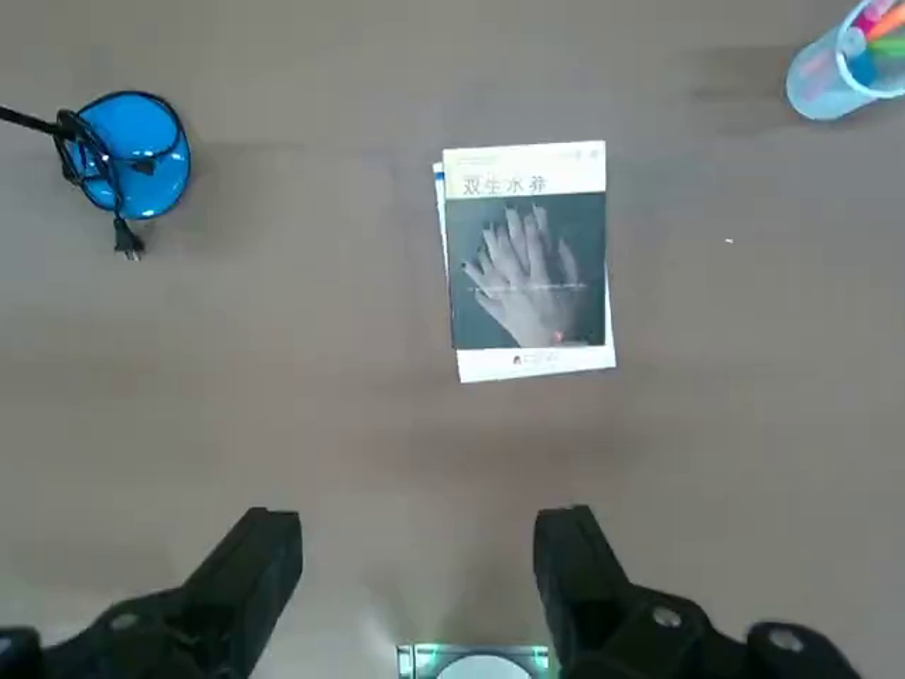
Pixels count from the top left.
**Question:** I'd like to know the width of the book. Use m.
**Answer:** Around 0.166 m

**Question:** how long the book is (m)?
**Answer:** Around 0.242 m

